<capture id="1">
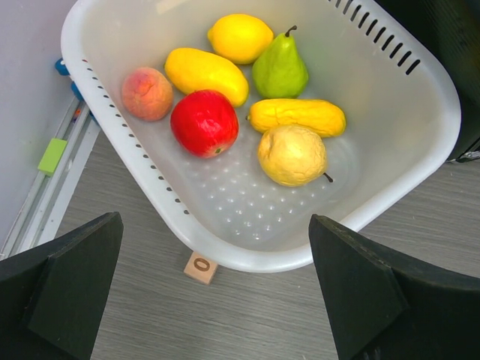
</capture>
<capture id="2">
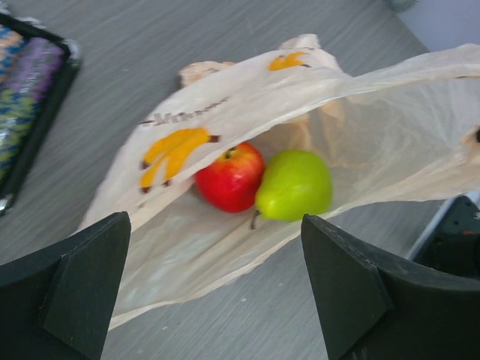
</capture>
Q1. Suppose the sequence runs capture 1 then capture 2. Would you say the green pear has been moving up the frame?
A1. no

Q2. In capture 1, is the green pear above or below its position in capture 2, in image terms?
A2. above

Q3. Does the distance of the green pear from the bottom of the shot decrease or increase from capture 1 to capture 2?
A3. decrease

